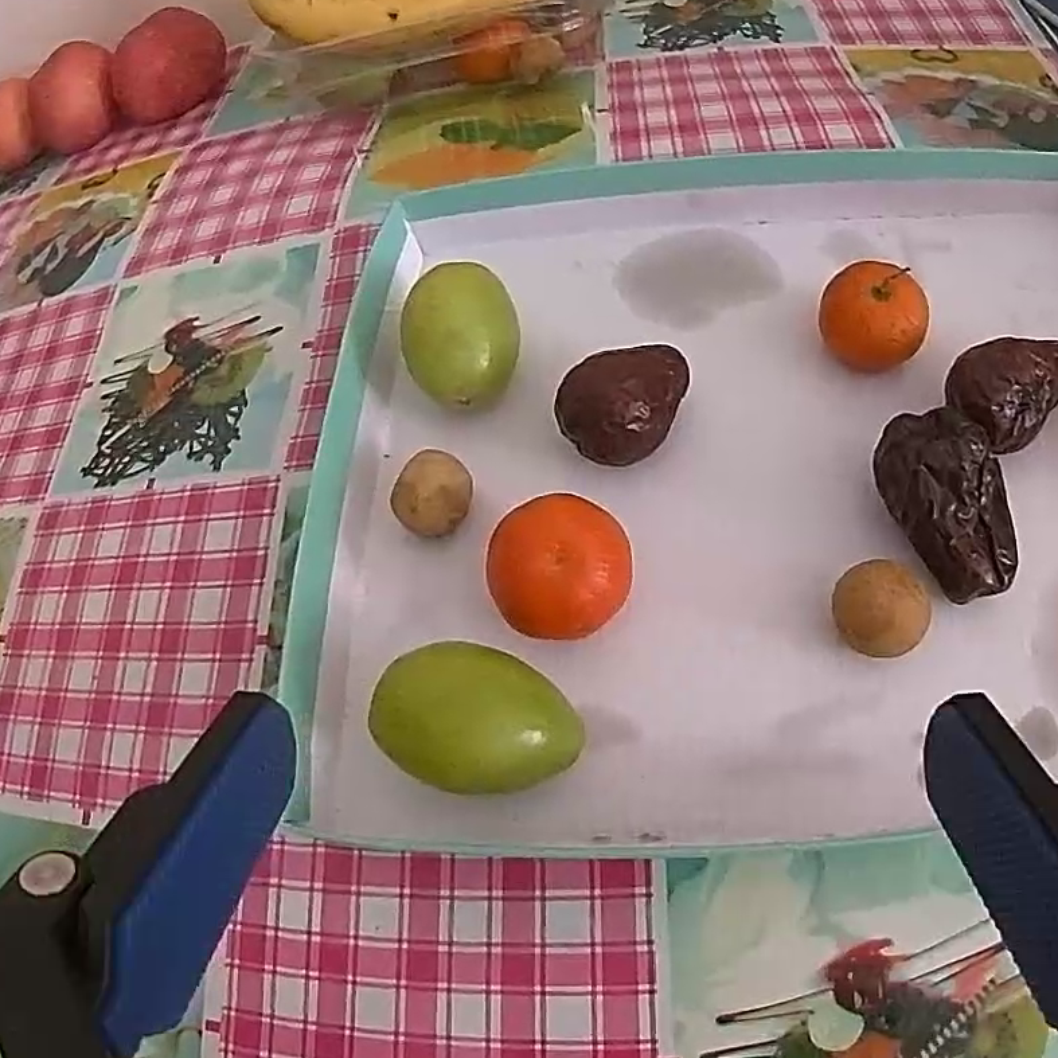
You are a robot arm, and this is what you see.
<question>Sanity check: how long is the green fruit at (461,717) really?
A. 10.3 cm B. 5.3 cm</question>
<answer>B</answer>
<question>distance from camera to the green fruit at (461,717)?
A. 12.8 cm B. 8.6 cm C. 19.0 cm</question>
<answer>C</answer>
